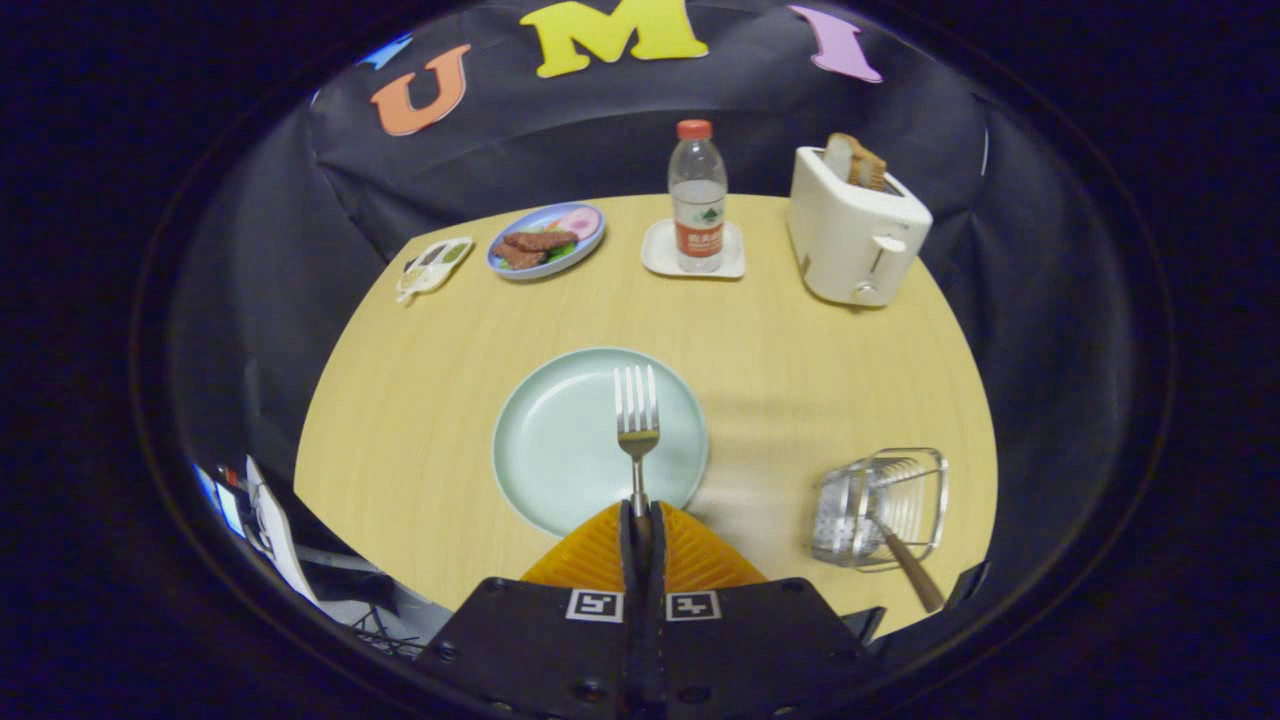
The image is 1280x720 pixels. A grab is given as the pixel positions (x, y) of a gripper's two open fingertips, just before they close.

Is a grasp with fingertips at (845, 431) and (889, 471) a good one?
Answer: No

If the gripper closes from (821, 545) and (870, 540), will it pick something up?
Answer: Yes

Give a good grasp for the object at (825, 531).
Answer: [[834, 444], [878, 485]]

